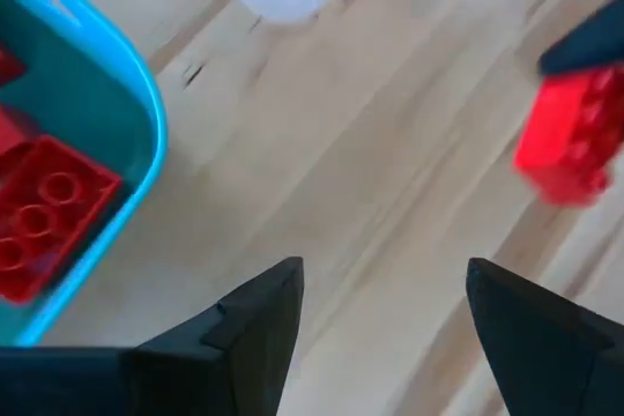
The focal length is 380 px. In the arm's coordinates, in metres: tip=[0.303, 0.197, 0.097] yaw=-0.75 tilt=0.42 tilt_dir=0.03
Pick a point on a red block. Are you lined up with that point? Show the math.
Red block: at (582, 111)
Spot straight below the gripper: (318, 235)
Gap right in the picture ~ 0.104 m
Gap up in the picture ~ 0.060 m
Picture right, in the arm's axes = (cos(yaw), sin(yaw)) = (cos(-0.75), sin(-0.75)) = (0.732, -0.682)
Picture up, in the arm's axes = (-sin(yaw), cos(yaw)) = (0.682, 0.732)
Move = gap right * picture right + gap up * picture up = 0.104 * (0.732, -0.682) + 0.060 * (0.682, 0.732) = (0.117, -0.027) m
New position = tip + move = (0.303, 0.197) + (0.117, -0.027) = (0.420, 0.170) m
Distance to move = sqrt(0.117**2 + (-0.027)**2) = 0.120 m
Lined up (within 0.02 m)? 0.120 >= 0.02, so no
